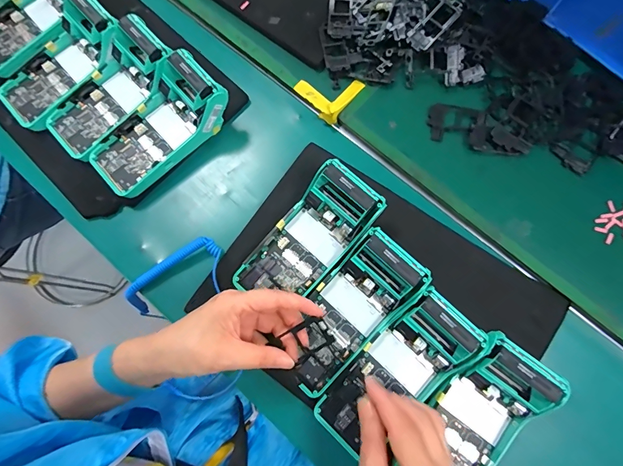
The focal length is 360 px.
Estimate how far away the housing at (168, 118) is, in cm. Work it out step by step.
Edge pixels: (208, 74), (114, 192)
Actual size ≈ 17.7 cm
Apparent size = √((208 - 114)² + (192 - 74)²) = 151 px
Depth = focal length · actual size / apparent size = 360 · 17.7 / 151 = 42.2 cm
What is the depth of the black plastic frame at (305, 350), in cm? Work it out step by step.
Edge pixels: (271, 346), (321, 317)
Actual size ≈ 5.1 cm
Apparent size = √((321 - 271)² + (346 - 317)²) = 58 px
Depth = focal length · actual size / apparent size = 360 · 5.1 / 58 = 31.7 cm
